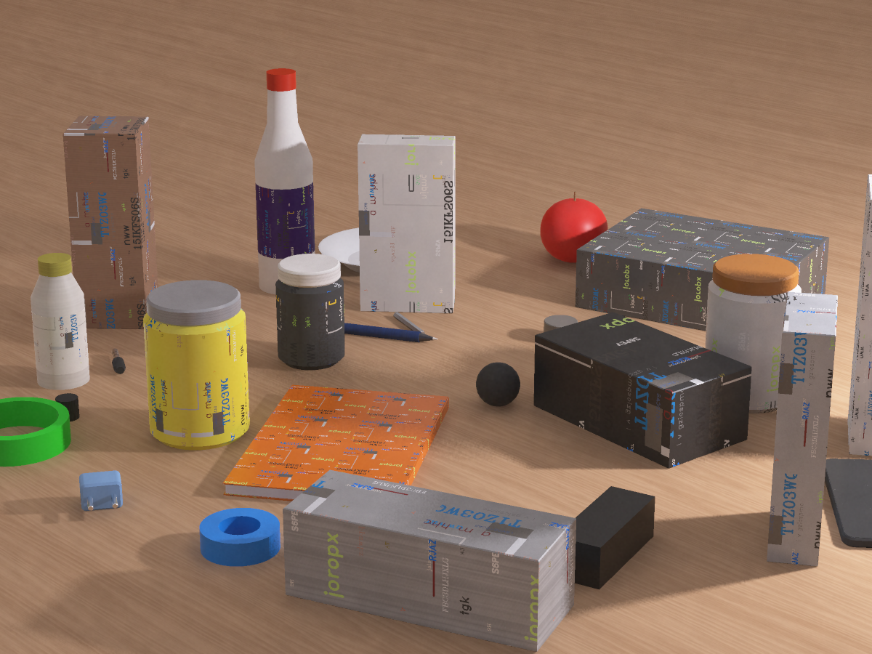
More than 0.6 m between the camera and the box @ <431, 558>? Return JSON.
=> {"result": true}
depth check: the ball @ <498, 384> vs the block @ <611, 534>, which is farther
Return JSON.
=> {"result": "ball"}
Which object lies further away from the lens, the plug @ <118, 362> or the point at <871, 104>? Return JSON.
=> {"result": "point at <871, 104>"}
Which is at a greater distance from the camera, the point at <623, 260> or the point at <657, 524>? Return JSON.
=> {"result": "point at <623, 260>"}
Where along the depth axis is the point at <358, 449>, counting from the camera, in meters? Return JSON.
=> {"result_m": 1.6}
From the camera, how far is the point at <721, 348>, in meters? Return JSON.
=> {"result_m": 1.7}
